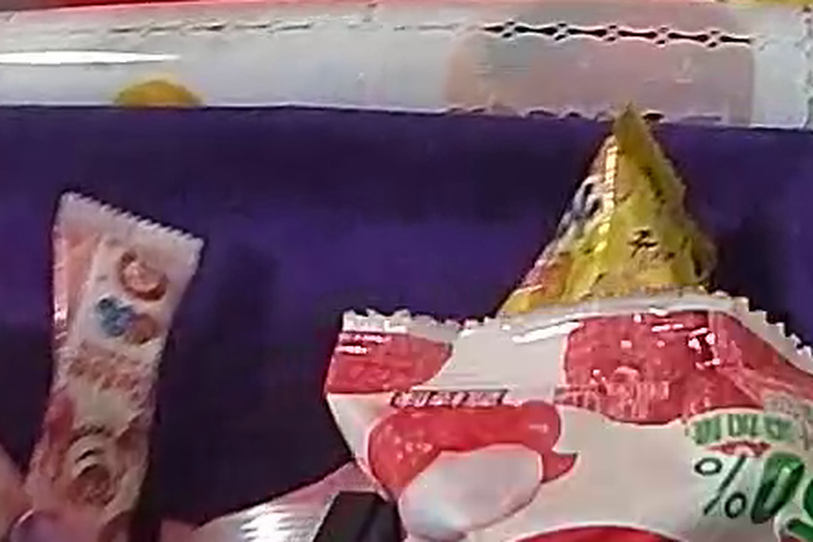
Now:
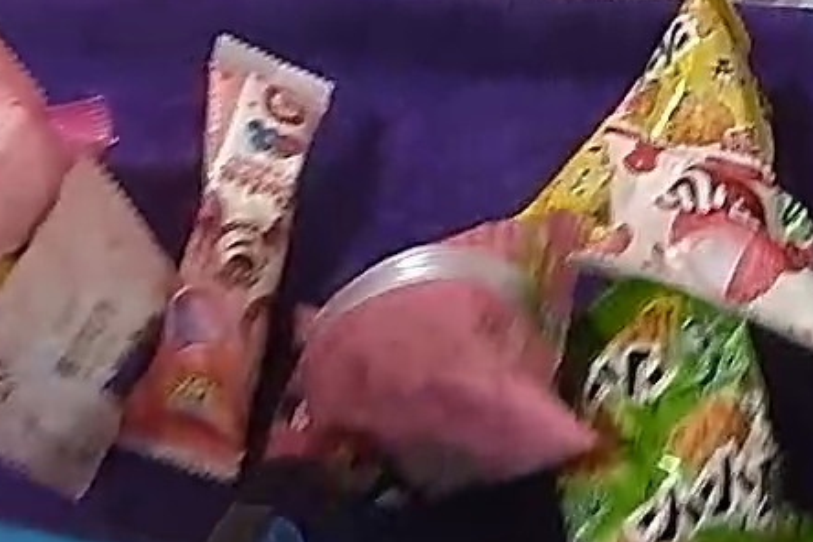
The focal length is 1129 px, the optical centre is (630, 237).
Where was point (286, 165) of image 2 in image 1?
[143, 352]
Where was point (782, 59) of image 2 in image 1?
[732, 184]
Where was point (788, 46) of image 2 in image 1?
[737, 169]
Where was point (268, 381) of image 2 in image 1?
out of view
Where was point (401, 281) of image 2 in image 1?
out of view
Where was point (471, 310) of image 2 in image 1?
out of view
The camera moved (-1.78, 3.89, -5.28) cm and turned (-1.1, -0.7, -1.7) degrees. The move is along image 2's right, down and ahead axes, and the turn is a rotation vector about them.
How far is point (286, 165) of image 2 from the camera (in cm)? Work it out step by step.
Same point in image 1: (143, 352)
Lens distortion: too large to triangulate
Estimated depth ≈ 30.8 cm
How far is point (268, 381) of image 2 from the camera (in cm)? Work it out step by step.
Same point in image 1: out of view, so can't triangulate
Estimated depth ≈ 28.9 cm
